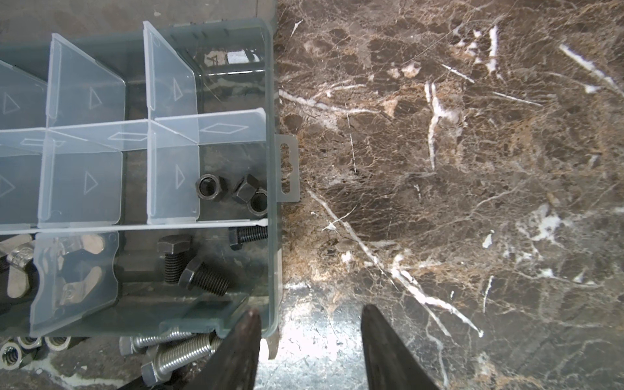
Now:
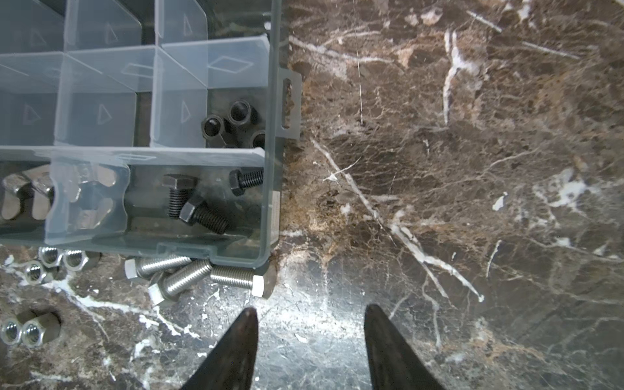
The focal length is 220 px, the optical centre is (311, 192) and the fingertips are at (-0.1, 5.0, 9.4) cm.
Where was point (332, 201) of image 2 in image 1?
[333, 250]
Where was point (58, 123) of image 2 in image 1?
[41, 204]
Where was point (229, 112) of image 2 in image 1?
[224, 171]
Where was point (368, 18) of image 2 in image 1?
[353, 72]
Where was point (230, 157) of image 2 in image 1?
[230, 224]
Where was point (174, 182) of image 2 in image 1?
[171, 247]
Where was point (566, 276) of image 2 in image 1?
[553, 304]
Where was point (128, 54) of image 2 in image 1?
[118, 126]
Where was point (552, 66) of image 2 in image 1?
[520, 112]
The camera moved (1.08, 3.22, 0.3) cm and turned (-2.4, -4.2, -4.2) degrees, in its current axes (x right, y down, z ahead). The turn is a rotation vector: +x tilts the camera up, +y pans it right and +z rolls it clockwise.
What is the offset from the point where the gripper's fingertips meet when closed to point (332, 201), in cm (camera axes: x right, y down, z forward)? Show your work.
Match in image 1: (333, 250)
Lens distortion: small, but non-square pixels can throw off triangulation
Estimated depth ≈ 18.0 cm
Right of the camera = (x − centre x) × depth / focal length = (332 − 311) × 18.0 / 220 = 1.7 cm
Down from the camera = (y − centre y) × depth / focal length = (201 − 192) × 18.0 / 220 = 0.7 cm
From the fingertips = (right, down, depth) − fingertips = (1.7, 0.7, 18.0) − (-0.1, 5.0, 9.4) = (1.8, -4.3, 8.6) cm
Would the fingertips close on that exact spot? no
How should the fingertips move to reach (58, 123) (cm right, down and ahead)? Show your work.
Match in image 1: (41, 204)
Lens distortion: small, but non-square pixels can throw off triangulation
Estimated depth ≈ 14.8 cm
Right of the camera ≈ -17.2 cm
Down from the camera ≈ -4.4 cm
From the fingertips = (right, down, depth) − fingertips = (-17.2, -4.4, 14.8) − (-0.1, 5.0, 9.4) = (-17.1, -9.4, 5.4) cm
Would the fingertips close on that exact spot? no
